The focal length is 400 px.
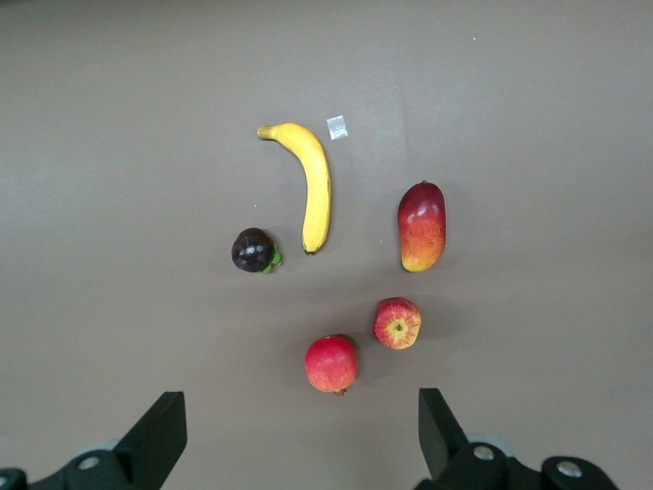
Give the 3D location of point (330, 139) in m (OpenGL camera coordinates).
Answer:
(0.000, 0.155, -0.556)

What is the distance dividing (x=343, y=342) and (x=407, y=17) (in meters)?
0.451

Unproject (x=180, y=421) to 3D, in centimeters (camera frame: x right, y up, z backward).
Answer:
(-5.7, -6.5, -14.9)

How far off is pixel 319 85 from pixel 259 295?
0.316m

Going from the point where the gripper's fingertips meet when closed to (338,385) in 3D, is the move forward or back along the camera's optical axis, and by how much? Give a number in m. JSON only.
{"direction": "forward", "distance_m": 0.384}

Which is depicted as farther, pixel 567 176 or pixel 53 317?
pixel 53 317

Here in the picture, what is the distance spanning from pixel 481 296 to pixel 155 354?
512 mm

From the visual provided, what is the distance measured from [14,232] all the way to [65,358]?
0.218 m

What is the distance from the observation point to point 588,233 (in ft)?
1.789

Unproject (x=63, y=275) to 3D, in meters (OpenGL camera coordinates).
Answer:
(-0.422, -0.041, -0.622)

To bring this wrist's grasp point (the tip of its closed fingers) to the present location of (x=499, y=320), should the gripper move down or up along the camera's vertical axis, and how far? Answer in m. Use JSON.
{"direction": "down", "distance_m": 0.041}

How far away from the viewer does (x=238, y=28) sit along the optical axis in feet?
1.780

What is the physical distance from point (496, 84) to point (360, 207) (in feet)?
0.803

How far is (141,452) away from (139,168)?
55.2cm

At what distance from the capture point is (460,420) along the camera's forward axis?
605 mm

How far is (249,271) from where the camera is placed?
557mm

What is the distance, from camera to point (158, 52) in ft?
1.826

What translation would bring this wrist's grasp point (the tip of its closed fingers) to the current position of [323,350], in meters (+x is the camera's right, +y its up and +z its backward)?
(0.002, -0.079, -0.387)

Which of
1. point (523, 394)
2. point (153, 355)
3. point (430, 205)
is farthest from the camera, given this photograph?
point (153, 355)

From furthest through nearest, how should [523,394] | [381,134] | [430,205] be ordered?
1. [523,394]
2. [381,134]
3. [430,205]

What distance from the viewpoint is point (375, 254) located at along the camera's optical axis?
1.892 feet

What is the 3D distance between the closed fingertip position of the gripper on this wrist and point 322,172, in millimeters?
405

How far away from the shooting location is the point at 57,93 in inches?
22.74

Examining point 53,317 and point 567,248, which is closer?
point 567,248

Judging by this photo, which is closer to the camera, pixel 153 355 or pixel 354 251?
pixel 354 251

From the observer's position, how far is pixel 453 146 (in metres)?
0.544

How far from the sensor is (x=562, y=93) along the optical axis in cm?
52.1
